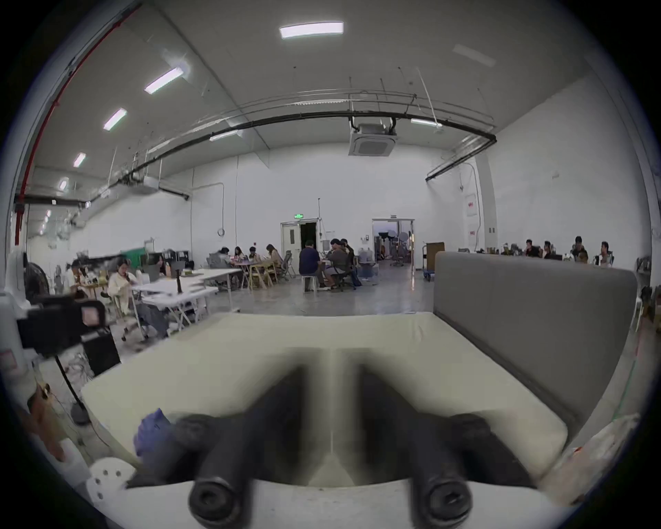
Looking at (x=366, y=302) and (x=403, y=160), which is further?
(x=403, y=160)

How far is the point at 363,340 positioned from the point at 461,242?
7.957 m

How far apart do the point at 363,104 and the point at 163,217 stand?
10.107m

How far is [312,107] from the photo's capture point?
4.301 metres

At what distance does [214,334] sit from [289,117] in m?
3.851

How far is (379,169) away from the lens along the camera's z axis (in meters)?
6.928

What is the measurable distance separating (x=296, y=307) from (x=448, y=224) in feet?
22.570

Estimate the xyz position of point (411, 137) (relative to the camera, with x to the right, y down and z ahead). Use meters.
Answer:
(3.060, -4.824, 5.990)

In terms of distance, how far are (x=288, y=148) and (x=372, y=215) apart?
4356 millimetres

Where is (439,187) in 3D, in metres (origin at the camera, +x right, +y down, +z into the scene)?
(4.490, -3.151, 6.837)

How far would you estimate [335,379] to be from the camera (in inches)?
29.66

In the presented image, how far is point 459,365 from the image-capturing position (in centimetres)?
72.0

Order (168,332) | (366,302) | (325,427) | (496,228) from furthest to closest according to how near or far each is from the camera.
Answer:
(496,228), (366,302), (168,332), (325,427)

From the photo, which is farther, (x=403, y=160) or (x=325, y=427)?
(x=403, y=160)

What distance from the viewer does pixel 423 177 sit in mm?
6839

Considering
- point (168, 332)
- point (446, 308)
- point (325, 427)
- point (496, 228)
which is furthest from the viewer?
point (496, 228)

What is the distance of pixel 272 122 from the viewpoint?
3107 mm

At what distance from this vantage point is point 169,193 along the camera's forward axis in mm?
5957

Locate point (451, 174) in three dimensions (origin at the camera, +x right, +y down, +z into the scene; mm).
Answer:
(5124, -3828, 6716)

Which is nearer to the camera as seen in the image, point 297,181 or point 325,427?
point 325,427

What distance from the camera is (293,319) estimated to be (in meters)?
1.508

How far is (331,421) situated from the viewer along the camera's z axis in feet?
1.688

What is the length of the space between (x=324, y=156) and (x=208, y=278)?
6.635 m
